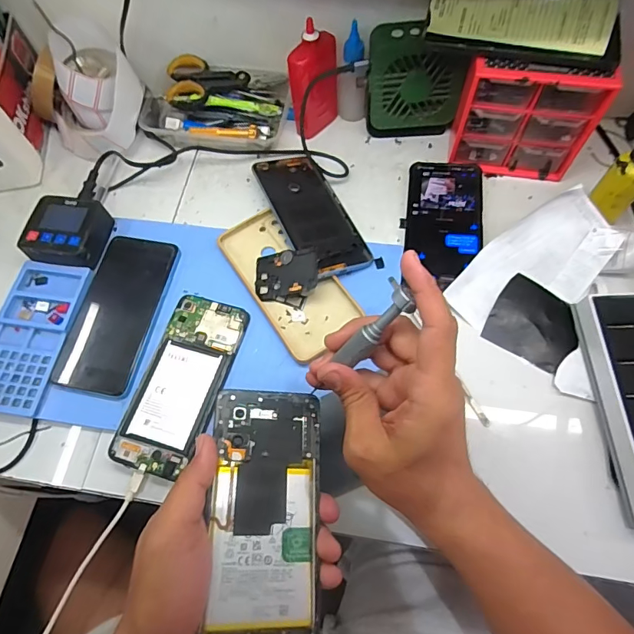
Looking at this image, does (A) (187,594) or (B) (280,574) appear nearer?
(A) (187,594)

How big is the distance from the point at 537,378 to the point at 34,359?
46.4 cm

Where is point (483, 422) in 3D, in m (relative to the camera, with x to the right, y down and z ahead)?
(0.146, 0.092, 0.386)

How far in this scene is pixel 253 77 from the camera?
0.526 m

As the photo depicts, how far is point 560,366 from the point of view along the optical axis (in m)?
0.400

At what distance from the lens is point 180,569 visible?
248 mm

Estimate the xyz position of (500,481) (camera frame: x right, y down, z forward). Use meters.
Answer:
(0.155, 0.139, 0.373)

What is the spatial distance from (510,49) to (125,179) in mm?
421

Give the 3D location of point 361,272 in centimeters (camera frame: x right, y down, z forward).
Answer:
(4.4, -4.3, 43.4)

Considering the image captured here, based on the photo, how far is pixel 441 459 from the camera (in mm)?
257

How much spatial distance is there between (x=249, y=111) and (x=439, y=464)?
18.01 inches

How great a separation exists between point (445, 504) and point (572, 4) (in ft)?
1.392

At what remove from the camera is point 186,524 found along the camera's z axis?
0.261m

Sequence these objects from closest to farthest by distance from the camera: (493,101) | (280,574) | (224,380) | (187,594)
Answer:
1. (187,594)
2. (280,574)
3. (224,380)
4. (493,101)

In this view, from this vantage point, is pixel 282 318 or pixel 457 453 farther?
pixel 282 318

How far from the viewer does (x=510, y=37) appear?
0.392 metres

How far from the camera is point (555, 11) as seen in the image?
1.260 ft

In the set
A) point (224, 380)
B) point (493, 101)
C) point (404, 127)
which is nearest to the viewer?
point (224, 380)

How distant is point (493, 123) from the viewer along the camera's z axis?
1.533ft

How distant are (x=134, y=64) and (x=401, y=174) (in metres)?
0.349

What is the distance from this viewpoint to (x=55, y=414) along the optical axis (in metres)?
0.394

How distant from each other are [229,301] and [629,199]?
39.1 centimetres
